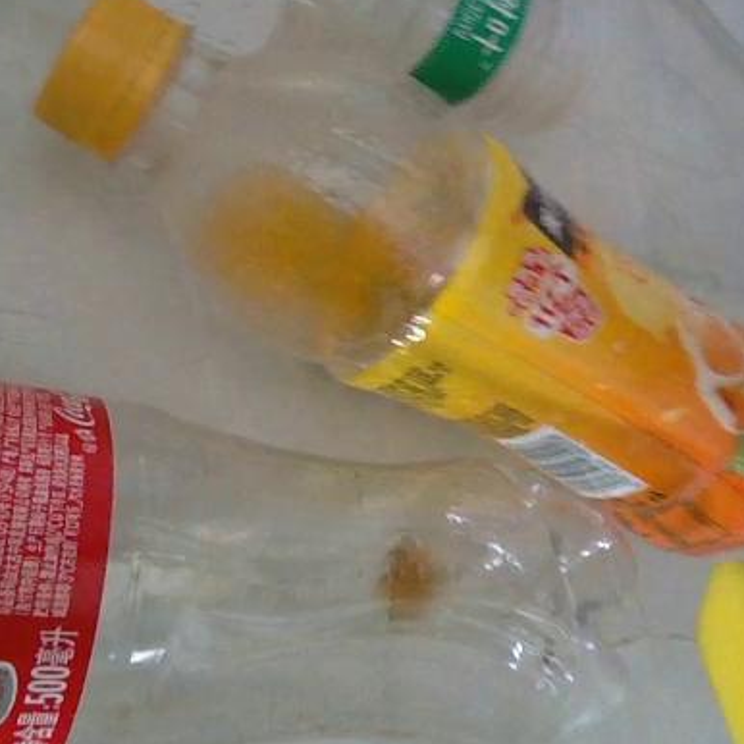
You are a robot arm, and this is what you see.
<question>If you crop this photo a little at a time from the top edge, which of the green-banded bottle at x=478, y=18 or the orange juice bottle at x=556, y=374 gets cut off first?</question>
<answer>The green-banded bottle</answer>
<question>Which side of the orange juice bottle at x=556, y=374 do I nudge, left or right, so it ends up farther from the middle of the image?</question>
<answer>Left</answer>
